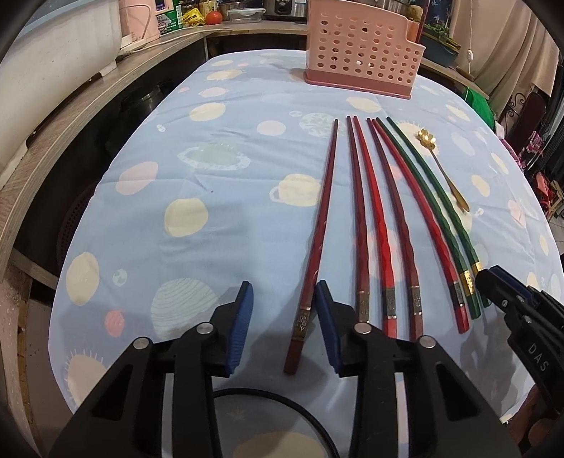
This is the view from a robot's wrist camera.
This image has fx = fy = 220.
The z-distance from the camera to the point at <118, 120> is 41.3 centimetres.
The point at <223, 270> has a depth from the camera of 13.4 centimetres.
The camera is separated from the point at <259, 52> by 39.6 centimetres.
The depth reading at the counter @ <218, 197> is 16.2 centimetres.
